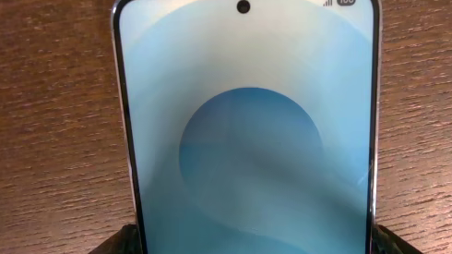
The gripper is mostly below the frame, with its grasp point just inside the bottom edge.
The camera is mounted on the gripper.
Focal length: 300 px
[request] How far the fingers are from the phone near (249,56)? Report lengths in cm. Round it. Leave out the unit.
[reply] 6
